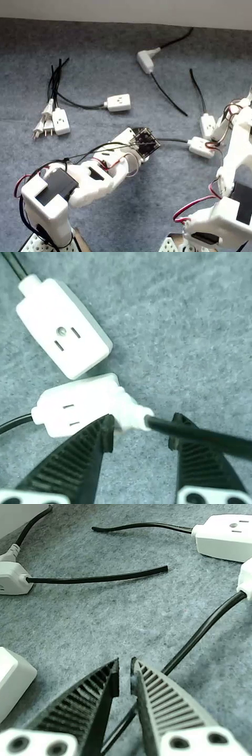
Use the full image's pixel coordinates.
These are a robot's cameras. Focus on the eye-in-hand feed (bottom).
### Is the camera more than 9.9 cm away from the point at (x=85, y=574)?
yep

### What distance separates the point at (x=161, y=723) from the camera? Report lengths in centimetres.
8.1 cm

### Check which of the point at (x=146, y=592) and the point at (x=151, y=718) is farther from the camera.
the point at (x=146, y=592)

